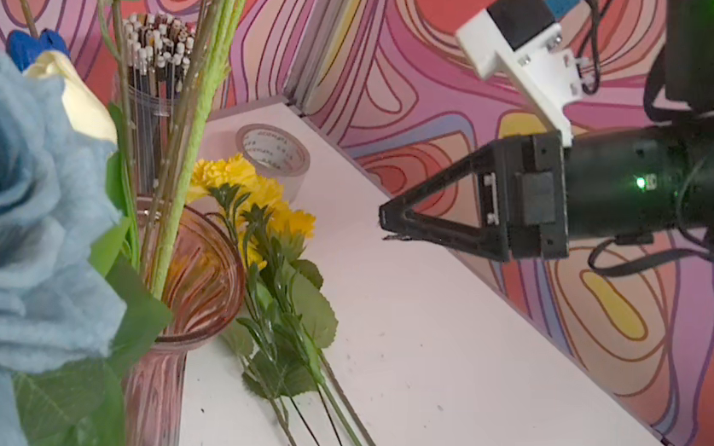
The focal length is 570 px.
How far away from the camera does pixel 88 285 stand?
0.116 meters

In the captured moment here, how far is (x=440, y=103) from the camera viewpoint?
839 mm

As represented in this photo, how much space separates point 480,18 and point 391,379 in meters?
0.336

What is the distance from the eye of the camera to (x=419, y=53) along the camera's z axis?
0.840 meters

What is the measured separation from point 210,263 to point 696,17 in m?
0.266

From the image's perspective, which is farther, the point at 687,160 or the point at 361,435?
the point at 361,435

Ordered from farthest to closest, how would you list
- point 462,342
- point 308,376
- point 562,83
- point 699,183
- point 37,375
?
1. point 462,342
2. point 308,376
3. point 562,83
4. point 699,183
5. point 37,375

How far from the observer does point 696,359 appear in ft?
2.444

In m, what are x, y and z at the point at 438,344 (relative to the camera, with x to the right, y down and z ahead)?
(0.082, 0.127, 0.659)

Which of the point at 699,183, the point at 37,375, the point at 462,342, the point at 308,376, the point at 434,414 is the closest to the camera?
the point at 37,375

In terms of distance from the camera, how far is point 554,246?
1.195ft

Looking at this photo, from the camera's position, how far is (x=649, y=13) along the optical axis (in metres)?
0.691

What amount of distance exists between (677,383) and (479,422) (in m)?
0.285

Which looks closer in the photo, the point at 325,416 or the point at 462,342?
the point at 325,416

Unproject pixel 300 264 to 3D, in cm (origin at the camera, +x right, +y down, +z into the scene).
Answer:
(-6.4, 4.3, 62.3)

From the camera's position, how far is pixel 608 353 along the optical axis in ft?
2.616

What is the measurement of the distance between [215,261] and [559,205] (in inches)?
7.55

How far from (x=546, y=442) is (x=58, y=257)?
2.006 feet

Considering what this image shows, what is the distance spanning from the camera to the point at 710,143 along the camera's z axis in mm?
363

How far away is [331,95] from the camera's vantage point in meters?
0.937

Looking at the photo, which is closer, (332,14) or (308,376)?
(308,376)

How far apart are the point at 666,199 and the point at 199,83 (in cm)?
25.8

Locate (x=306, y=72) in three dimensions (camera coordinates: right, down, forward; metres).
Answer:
(-0.088, -0.219, 0.940)
